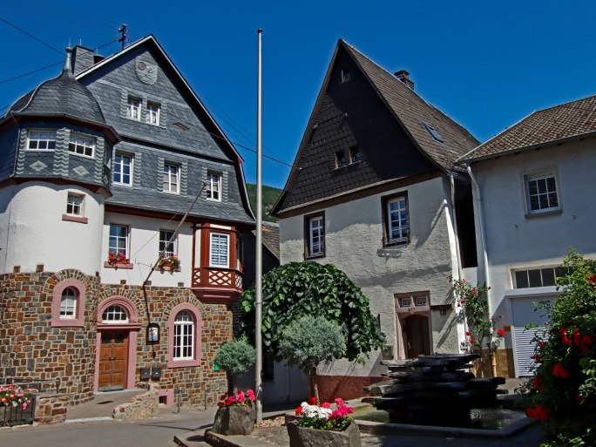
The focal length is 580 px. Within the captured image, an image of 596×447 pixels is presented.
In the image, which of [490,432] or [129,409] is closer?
[490,432]

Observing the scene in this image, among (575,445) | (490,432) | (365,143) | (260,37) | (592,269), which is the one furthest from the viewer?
(365,143)

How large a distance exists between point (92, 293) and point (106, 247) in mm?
2333

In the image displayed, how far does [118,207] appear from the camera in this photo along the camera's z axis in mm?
21601

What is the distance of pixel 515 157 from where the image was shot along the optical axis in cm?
1692

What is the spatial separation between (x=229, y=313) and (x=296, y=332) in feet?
37.9

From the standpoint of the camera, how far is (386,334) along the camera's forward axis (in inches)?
744

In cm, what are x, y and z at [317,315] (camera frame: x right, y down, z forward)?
(51, 240, 1502)

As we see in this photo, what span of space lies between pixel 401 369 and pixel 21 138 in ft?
48.1

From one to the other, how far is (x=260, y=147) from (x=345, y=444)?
292 inches

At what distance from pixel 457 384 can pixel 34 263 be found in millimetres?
13835

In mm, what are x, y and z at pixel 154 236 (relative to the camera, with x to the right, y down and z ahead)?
(-5600, 511, 22760)

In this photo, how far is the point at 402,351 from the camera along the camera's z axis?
18.6 m

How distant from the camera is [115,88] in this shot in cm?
2373

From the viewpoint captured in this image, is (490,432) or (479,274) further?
(479,274)

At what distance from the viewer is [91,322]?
19466 mm

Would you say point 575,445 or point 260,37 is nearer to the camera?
point 575,445

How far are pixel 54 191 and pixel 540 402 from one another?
687 inches

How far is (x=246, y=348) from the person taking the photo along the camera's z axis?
14.3m

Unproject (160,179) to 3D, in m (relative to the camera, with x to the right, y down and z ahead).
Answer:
(-5.62, -1.79, 23.84)

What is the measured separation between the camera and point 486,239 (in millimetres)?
17006

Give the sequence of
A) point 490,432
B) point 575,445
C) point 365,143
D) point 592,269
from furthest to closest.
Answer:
1. point 365,143
2. point 490,432
3. point 592,269
4. point 575,445

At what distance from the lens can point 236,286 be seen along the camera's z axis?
24.5 meters
